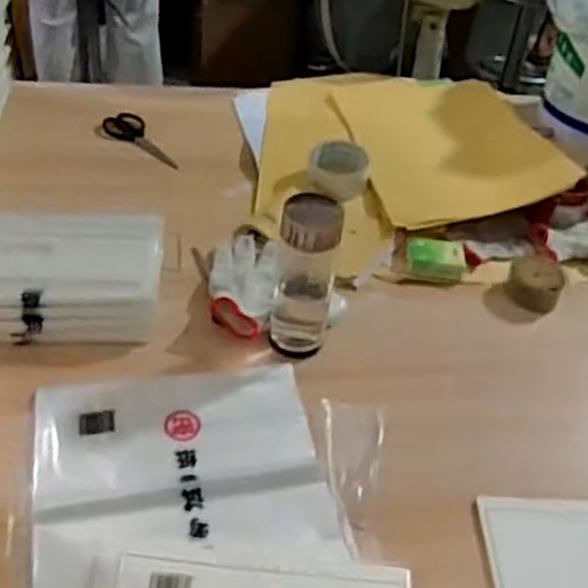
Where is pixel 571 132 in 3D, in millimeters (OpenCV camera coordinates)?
(472, -274, 1314)

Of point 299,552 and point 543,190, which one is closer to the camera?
point 299,552

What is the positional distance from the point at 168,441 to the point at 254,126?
0.640 m

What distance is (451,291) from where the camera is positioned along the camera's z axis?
1.007 meters

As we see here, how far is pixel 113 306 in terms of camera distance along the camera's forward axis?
884 millimetres

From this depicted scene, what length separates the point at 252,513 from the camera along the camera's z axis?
0.733m

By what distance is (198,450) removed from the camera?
78.5cm

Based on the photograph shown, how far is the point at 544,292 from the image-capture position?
978mm

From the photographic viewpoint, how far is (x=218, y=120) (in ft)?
4.188

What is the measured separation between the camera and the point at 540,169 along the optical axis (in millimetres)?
1111

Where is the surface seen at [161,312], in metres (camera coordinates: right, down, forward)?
(-0.162, 0.023, 0.932)

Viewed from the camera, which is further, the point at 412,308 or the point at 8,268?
the point at 412,308

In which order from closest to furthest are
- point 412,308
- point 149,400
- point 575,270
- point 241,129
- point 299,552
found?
point 299,552 < point 149,400 < point 412,308 < point 575,270 < point 241,129

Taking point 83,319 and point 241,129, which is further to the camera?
point 241,129

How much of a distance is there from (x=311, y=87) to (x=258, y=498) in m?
0.830

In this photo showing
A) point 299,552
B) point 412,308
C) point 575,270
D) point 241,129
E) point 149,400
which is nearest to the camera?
point 299,552

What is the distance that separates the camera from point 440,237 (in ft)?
3.568

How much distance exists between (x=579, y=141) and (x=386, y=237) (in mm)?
476

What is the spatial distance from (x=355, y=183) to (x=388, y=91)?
29.0cm

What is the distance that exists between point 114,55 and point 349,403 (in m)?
1.967

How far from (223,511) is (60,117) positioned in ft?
2.499

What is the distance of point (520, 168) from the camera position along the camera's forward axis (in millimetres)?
1127

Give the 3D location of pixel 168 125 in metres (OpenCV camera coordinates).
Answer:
(-0.206, -0.275, 1.259)
